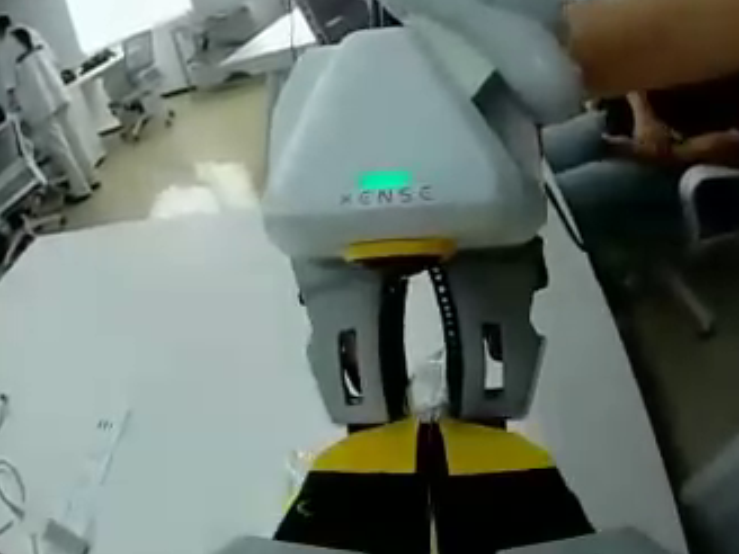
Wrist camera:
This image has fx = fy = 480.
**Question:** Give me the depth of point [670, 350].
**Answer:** 1.208 m

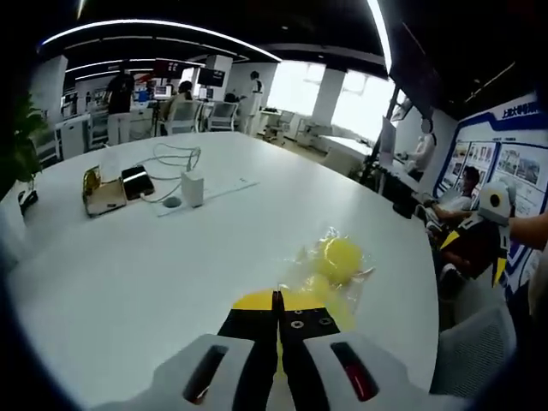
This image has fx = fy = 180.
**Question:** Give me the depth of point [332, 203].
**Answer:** 0.518 m

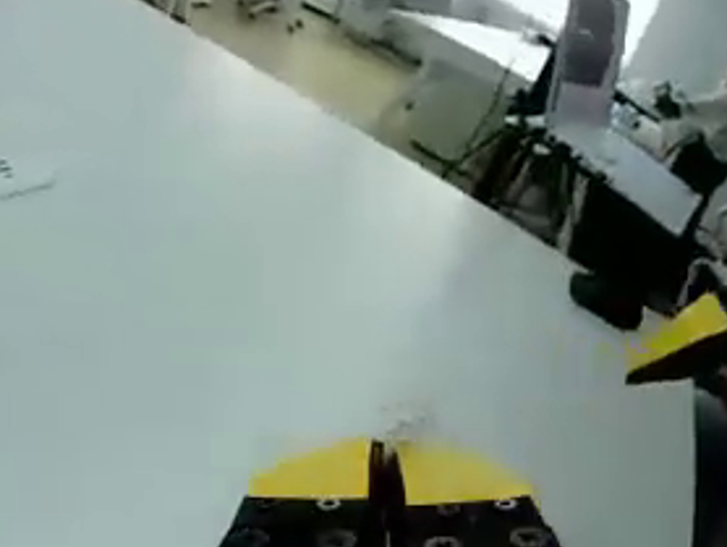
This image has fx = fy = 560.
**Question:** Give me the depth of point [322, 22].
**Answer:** 4.813 m

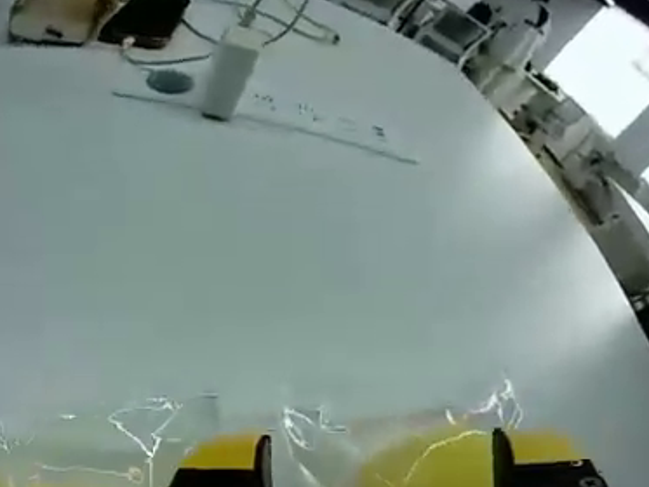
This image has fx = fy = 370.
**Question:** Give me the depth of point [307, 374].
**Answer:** 0.171 m

